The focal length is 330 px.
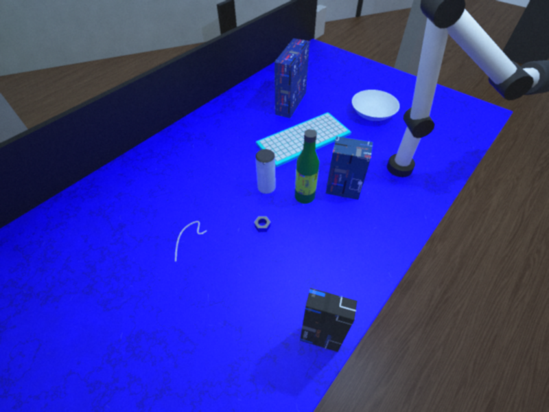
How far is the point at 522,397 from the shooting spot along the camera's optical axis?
136.9cm

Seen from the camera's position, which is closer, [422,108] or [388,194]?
[422,108]

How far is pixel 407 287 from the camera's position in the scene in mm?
1680

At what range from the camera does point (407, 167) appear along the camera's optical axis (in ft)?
3.191

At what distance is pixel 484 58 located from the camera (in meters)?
0.686

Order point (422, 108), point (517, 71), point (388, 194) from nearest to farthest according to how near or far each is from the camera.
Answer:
1. point (517, 71)
2. point (422, 108)
3. point (388, 194)

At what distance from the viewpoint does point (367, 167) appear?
83.9 cm

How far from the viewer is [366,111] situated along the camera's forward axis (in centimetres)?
119.7

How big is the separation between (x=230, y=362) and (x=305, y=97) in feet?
3.199

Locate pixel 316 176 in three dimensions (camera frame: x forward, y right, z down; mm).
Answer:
(867, 112, -78)

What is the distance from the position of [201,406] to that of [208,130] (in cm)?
84.0

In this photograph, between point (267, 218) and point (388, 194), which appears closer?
point (267, 218)

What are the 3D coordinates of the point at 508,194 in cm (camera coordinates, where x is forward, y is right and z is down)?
(205.5, 147.8, -7.1)

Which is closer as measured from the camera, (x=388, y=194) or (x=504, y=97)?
(x=504, y=97)

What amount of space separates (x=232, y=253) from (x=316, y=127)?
54.8cm

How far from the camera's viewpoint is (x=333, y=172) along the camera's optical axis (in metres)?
0.883

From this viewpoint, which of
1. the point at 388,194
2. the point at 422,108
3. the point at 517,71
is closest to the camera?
the point at 517,71

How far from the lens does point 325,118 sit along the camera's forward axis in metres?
1.159

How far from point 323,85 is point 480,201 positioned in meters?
1.370

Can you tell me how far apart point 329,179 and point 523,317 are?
1390mm

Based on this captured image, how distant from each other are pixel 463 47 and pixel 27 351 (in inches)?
44.49

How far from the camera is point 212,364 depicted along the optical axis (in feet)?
2.219

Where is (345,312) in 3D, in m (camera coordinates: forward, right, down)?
(0.541, 0.118, 0.177)
